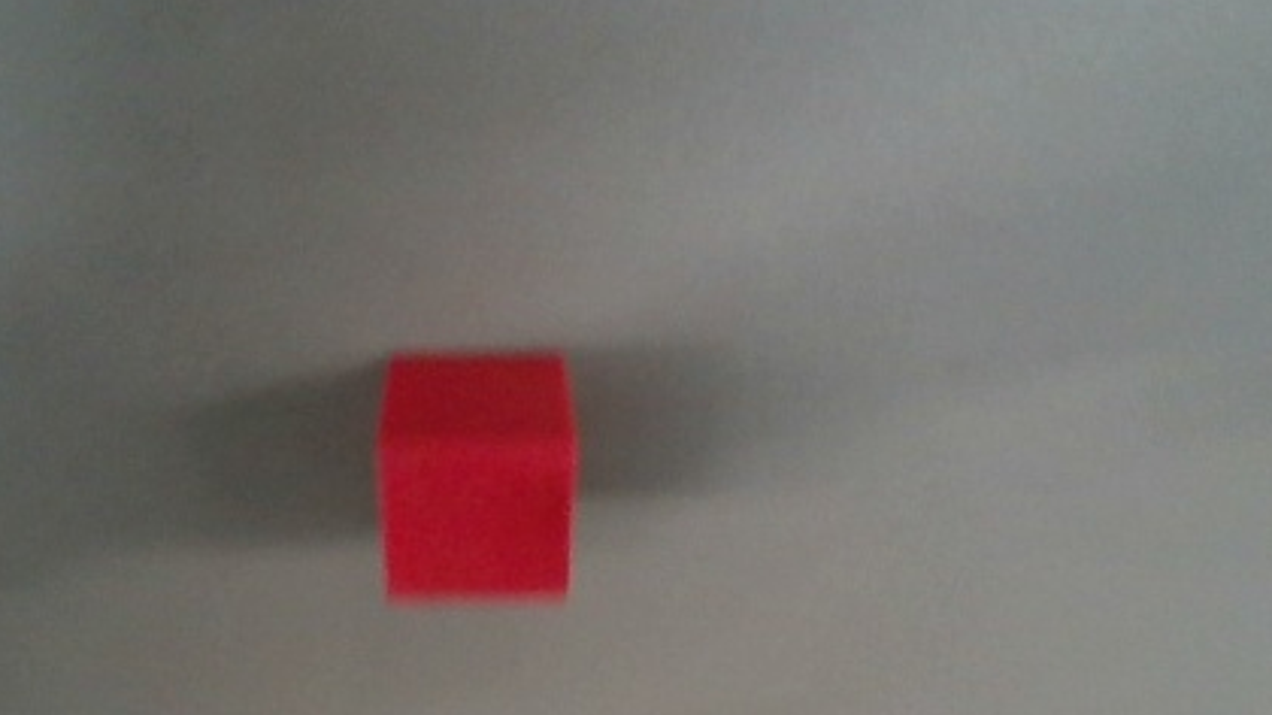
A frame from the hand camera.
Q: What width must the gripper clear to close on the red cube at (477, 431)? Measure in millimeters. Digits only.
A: 35
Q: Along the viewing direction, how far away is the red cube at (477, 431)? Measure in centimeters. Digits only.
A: 21.4
